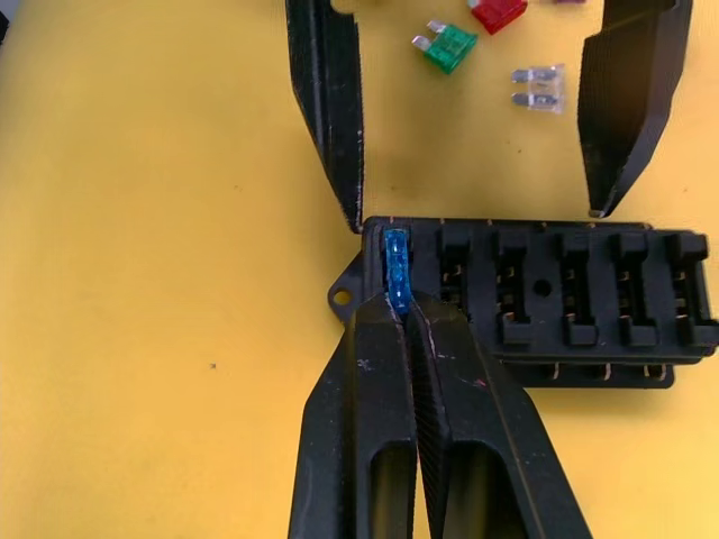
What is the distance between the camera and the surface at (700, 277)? 0.119 m from the camera.
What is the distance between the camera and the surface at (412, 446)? 0.058 m from the camera.
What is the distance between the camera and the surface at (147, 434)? 0.130 m from the camera.
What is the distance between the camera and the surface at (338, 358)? 0.073 m from the camera.
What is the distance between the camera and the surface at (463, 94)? 0.161 m from the camera.
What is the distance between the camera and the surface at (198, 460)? 0.128 m from the camera.
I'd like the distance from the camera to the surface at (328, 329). The surface at (328, 329) sits about 0.138 m away.
